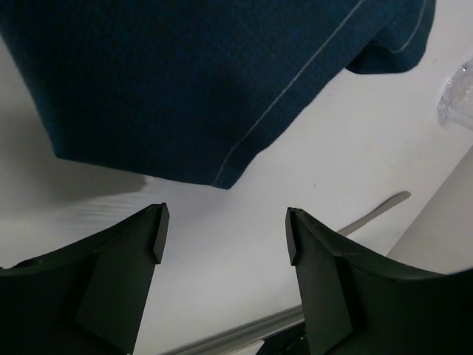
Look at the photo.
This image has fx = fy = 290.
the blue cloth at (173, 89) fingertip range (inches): 3
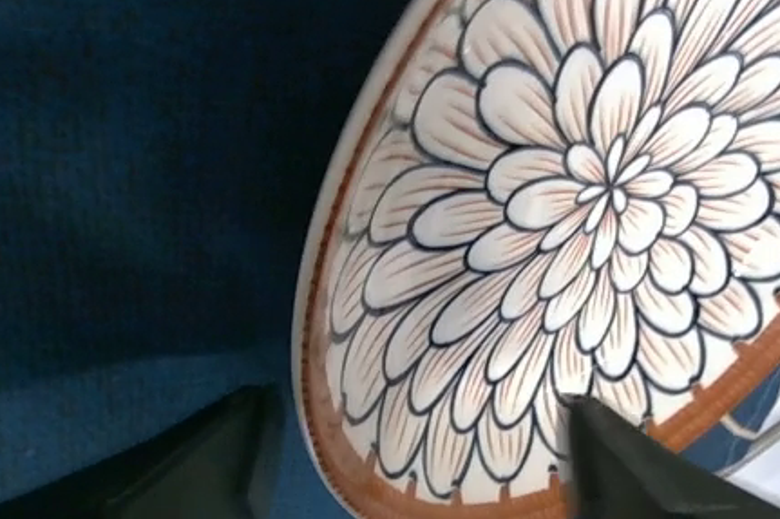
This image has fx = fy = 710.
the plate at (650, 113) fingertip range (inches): 4
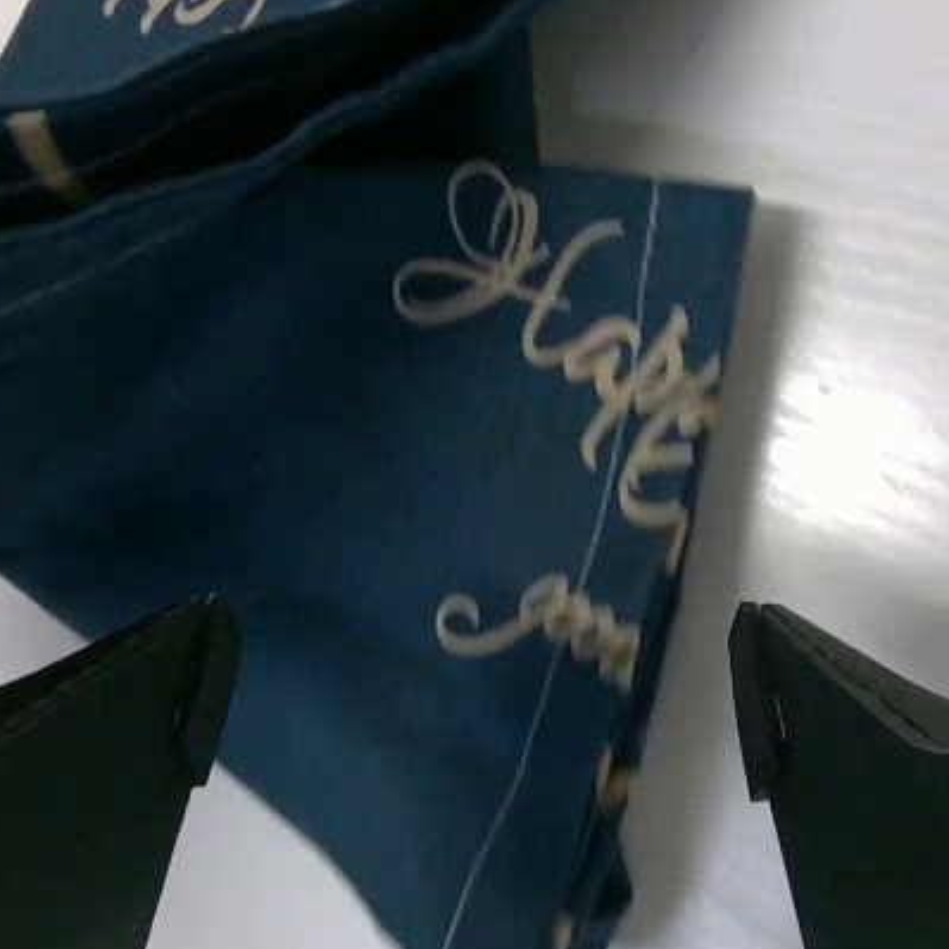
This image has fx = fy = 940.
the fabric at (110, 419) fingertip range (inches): 5
